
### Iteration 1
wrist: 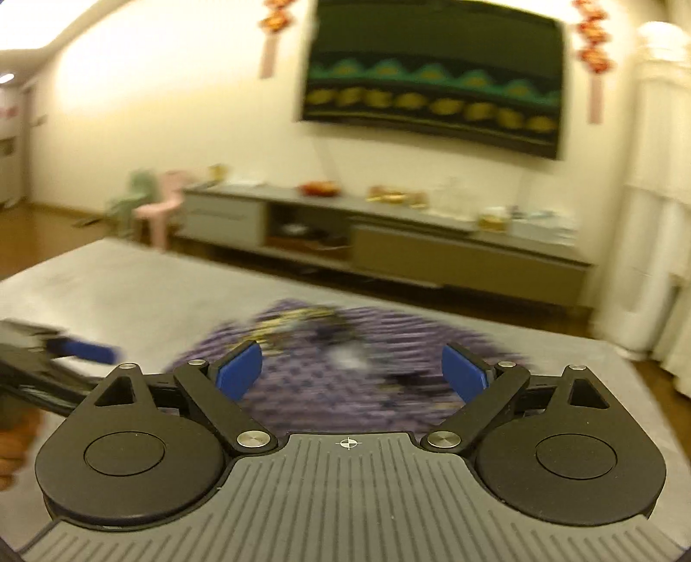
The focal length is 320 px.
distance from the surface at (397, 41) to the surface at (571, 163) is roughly 110 centimeters
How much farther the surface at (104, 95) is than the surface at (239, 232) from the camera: 30 centimeters.
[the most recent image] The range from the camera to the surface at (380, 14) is 126 centimeters.
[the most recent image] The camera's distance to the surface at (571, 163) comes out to 134 centimeters.

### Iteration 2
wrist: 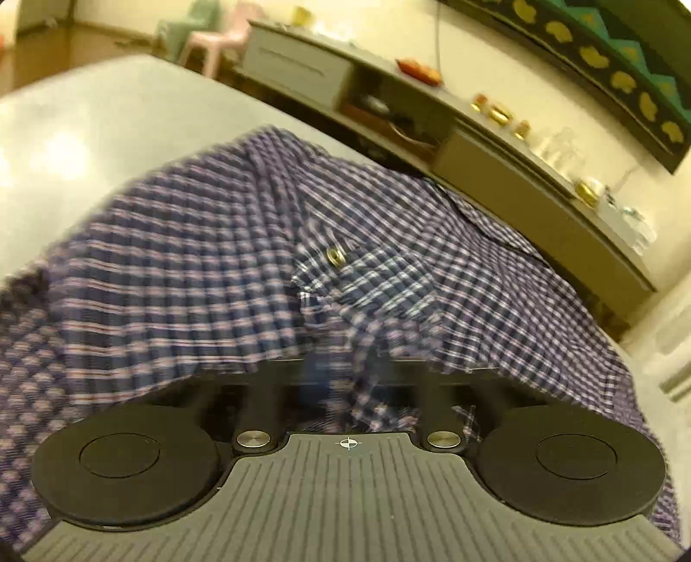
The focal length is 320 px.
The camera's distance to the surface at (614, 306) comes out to 107 centimeters.
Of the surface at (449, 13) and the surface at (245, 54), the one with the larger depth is the surface at (245, 54).

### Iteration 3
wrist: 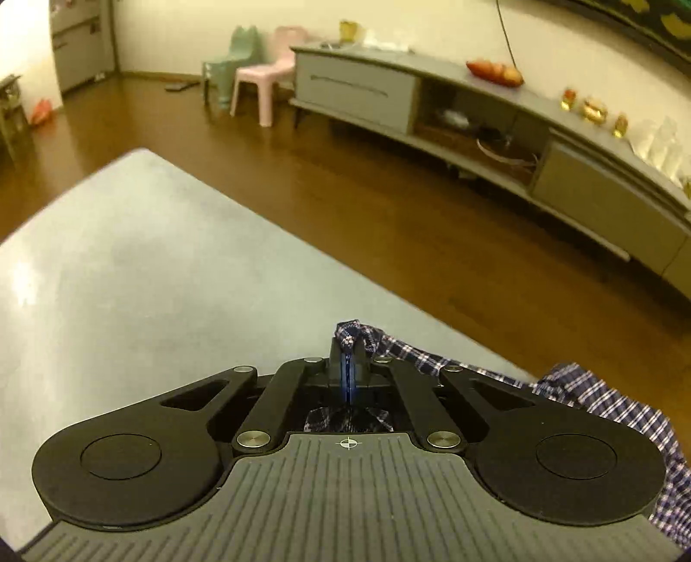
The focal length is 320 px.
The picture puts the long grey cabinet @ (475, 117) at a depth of 109 centimeters.
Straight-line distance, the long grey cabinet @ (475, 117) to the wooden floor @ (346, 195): 61 centimeters.

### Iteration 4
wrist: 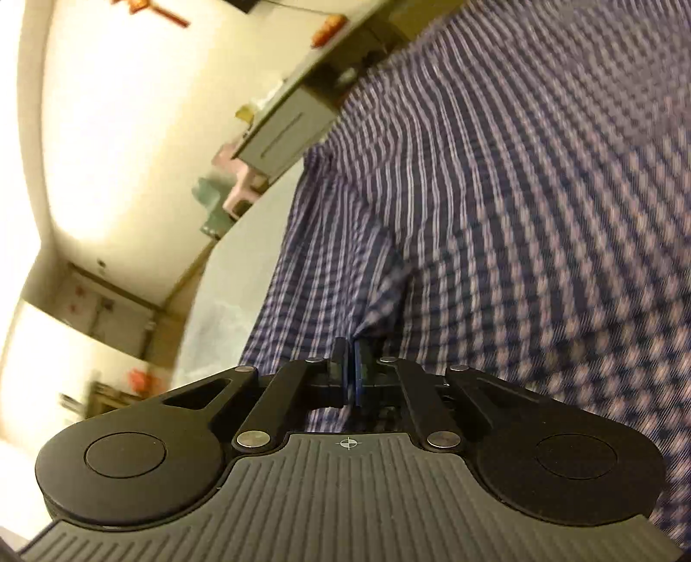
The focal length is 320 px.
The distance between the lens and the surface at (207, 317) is 51 centimeters.
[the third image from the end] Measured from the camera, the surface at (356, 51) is 124 centimeters away.
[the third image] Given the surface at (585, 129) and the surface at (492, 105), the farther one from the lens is the surface at (492, 105).
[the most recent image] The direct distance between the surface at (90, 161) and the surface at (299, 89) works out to 217 centimeters.
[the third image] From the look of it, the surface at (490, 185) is 120 centimeters from the camera.
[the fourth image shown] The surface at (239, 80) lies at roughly 152 centimeters from the camera.
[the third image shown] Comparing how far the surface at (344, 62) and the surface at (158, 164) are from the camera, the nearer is the surface at (158, 164).
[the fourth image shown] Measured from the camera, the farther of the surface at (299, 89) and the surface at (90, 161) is the surface at (90, 161).
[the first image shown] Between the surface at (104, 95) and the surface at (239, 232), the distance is 225 centimeters.
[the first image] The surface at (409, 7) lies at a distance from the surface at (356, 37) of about 33 centimeters.
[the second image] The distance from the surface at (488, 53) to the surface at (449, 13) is 26 centimeters.
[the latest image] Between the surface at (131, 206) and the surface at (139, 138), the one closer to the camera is the surface at (139, 138).
